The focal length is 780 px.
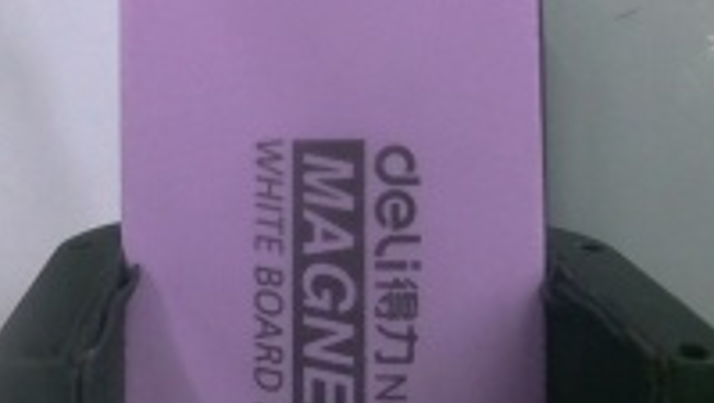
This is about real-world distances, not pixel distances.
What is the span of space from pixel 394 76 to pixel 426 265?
21mm

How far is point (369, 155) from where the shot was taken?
0.288 ft

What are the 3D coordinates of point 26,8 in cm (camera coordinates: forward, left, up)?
(30.6, 13.5, 7.9)

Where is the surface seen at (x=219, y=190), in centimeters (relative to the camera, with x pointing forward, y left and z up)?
(8.7, 1.6, 0.1)

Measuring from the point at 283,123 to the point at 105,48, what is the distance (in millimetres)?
249

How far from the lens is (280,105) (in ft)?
0.29

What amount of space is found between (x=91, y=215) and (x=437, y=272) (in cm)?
21.0

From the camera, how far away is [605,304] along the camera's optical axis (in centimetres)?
7.9

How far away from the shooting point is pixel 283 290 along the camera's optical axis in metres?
0.09

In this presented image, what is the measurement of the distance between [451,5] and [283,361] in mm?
44

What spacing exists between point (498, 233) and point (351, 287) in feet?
0.06

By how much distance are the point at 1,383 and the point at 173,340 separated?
0.076 ft

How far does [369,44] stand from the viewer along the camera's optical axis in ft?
0.29

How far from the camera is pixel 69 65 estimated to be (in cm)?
30.0

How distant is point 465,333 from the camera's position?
87mm

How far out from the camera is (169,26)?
90mm

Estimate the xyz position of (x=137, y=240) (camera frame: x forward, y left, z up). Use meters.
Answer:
(0.087, 0.025, -0.005)

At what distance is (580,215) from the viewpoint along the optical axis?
10.5 centimetres
